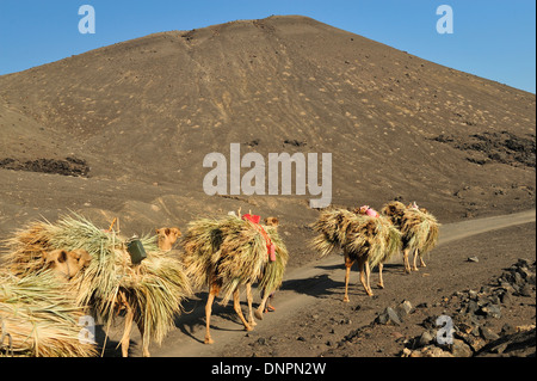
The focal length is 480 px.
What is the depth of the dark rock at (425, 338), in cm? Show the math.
Endpoints: (419, 338), (434, 338)
Real span ≈ 22.8 cm
Apparent span = 434 - 419 = 15 px
Distance = focal length * real span / apparent span = 480 * 22.8 / 15 = 729.6 cm
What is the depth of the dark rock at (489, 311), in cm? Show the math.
Endpoints: (478, 311), (501, 313)
Real span ≈ 40.4 cm
Apparent span = sqrt((501 - 478)^2 + (313 - 311)^2) = 23 px
Distance = focal length * real span / apparent span = 480 * 40.4 / 23 = 843.1 cm
